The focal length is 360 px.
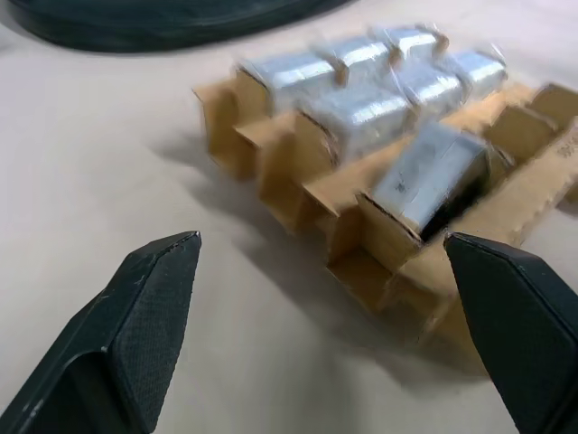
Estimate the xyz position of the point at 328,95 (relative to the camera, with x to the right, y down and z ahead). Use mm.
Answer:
(17, -52, 152)

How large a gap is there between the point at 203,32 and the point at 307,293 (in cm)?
23.3

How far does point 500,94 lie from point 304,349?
18.0cm

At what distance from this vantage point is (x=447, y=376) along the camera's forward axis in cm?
11.6

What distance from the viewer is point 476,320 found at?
0.084 m

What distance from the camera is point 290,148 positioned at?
14.8 cm

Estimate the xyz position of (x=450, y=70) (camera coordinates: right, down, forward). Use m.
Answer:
(0.079, -0.073, 0.175)

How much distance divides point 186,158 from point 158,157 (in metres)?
0.013

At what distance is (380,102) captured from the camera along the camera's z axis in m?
0.143

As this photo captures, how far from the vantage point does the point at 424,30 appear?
0.708 ft

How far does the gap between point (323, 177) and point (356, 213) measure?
1.9 centimetres

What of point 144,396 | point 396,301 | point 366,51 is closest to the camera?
point 144,396

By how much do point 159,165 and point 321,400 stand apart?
0.126 meters

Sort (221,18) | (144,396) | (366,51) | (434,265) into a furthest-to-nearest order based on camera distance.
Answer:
(221,18), (366,51), (434,265), (144,396)

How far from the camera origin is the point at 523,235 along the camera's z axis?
0.403ft

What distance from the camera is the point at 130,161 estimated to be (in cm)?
17.2

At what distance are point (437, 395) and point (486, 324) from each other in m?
0.045

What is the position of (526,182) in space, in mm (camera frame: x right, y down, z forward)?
(91, -14, 135)

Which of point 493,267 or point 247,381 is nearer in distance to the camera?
point 493,267

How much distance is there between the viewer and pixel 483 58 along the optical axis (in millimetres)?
198

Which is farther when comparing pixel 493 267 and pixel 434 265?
pixel 434 265

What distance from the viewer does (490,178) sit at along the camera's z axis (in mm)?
137

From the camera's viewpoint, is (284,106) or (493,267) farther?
(284,106)
